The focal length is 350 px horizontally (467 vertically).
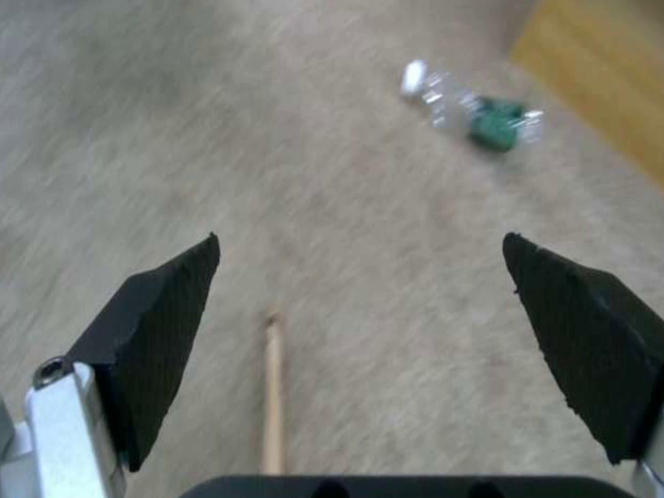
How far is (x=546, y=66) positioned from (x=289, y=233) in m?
0.472

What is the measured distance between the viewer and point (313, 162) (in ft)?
1.207

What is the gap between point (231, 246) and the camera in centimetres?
31.2

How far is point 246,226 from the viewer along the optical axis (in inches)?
12.73

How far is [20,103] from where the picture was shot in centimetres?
32.4

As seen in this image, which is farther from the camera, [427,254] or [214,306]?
[427,254]

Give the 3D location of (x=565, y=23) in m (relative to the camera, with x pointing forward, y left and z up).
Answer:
(0.497, -0.339, 0.246)

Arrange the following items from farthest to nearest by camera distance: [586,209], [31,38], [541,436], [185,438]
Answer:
[586,209]
[31,38]
[541,436]
[185,438]

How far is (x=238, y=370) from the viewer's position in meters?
0.273

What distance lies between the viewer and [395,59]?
0.469 meters

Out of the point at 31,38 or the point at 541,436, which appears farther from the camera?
the point at 31,38

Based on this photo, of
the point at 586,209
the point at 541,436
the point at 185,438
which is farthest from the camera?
the point at 586,209

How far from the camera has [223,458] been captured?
0.811 ft

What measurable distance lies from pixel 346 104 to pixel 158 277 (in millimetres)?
352

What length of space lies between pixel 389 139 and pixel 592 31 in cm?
33.7

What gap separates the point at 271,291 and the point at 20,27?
339mm

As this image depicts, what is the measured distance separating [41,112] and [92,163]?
0.066m

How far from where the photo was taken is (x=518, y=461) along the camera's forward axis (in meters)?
0.288

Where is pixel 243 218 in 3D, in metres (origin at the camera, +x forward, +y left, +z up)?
(0.326, 0.083, 0.022)

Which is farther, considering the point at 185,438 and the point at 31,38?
the point at 31,38

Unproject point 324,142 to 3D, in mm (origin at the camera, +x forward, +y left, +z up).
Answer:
(382, 8, 87)

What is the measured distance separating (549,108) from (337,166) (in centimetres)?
35.0

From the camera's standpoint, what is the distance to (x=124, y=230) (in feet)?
0.978
